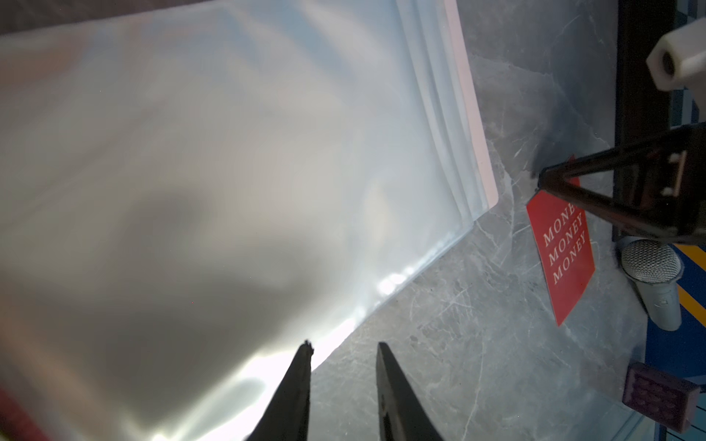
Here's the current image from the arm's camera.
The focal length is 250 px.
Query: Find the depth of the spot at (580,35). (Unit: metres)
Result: Approximately 0.237 m
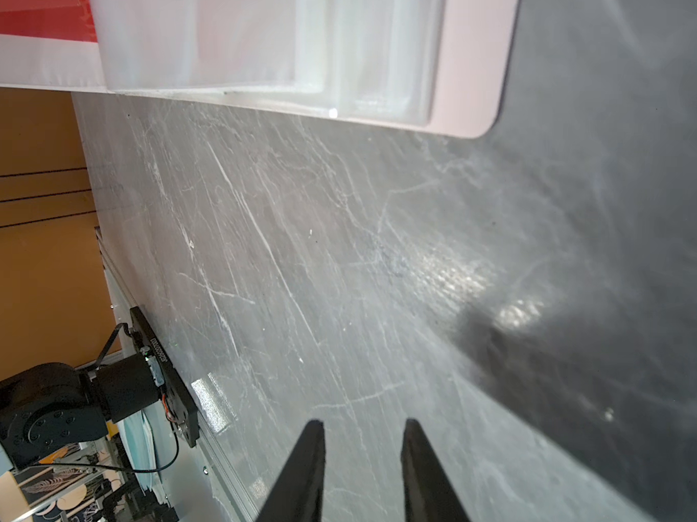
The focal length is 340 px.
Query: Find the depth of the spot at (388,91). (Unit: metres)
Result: Approximately 0.093 m
